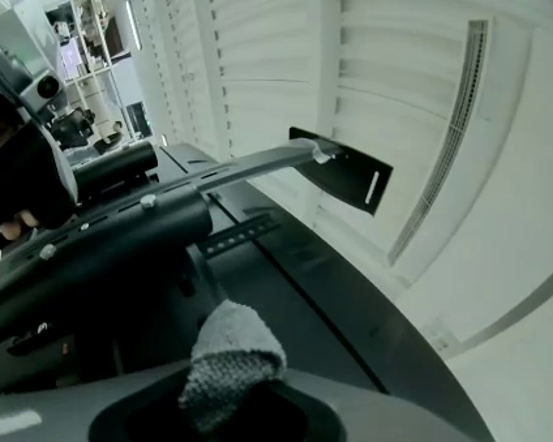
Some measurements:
The spot at column 283, row 189 lies at roughly 8 feet from the camera.
By my estimate, the spot at column 181, row 116 is 12 feet from the camera.
The z-distance from the camera to the spot at column 208, row 131 is 11 feet.
The vector from the spot at column 106, row 198 to the spot at column 283, row 189 has a length of 7 feet.
The spot at column 382, row 277 sits 5 feet from the camera.
The segment joining the spot at column 208, row 131 and the spot at column 222, row 103 has a length of 3 feet.
